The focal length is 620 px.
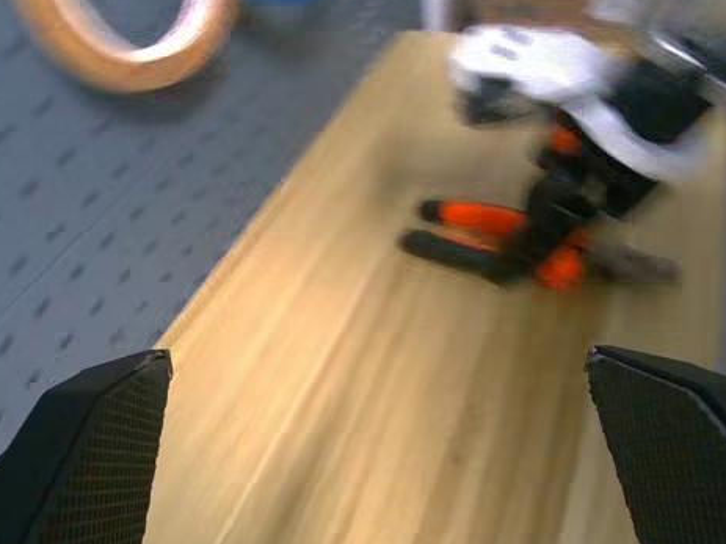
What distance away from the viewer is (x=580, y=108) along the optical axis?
283 millimetres

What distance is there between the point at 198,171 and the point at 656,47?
229 mm

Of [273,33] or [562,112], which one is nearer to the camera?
[562,112]

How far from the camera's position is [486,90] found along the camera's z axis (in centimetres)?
29.4

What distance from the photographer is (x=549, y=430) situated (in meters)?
0.287

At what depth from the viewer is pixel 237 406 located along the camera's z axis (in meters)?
0.306

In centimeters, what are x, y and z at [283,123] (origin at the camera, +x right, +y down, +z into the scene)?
(-5.4, -10.0, 42.0)

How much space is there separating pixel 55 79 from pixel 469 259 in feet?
0.753

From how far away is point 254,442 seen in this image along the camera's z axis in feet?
0.959

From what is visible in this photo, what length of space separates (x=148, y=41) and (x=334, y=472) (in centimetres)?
21.7

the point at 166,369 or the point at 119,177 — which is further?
the point at 119,177

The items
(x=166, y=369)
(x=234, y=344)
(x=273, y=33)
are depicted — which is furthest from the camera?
(x=273, y=33)

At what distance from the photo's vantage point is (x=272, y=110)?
1.324ft

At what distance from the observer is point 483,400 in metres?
0.301

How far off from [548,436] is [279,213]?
220 millimetres

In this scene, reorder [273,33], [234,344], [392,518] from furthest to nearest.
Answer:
[273,33]
[234,344]
[392,518]

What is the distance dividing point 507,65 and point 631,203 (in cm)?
8.8

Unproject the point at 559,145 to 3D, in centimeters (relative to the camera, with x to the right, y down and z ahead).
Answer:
(9.4, -6.1, 30.6)

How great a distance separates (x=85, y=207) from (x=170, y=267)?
0.233ft

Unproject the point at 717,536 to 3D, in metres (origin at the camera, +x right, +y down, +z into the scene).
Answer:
(0.041, 0.031, 0.071)

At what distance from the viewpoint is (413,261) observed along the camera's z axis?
1.222 ft

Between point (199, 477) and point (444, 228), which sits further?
point (444, 228)

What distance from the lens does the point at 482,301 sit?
347mm
